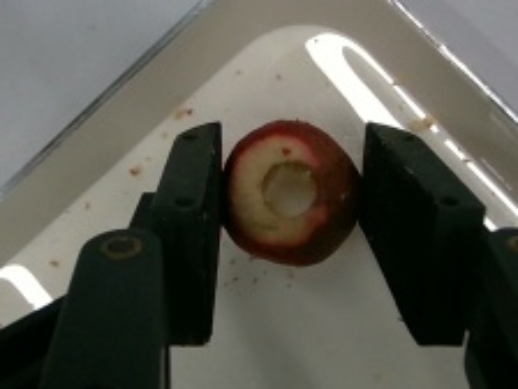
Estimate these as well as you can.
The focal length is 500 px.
The real width of the cored fruit is roughly 2 centimetres.
From the viewpoint of this photo, the cored fruit is 8 centimetres away.
The depth at the shallow white tray is 13 centimetres.
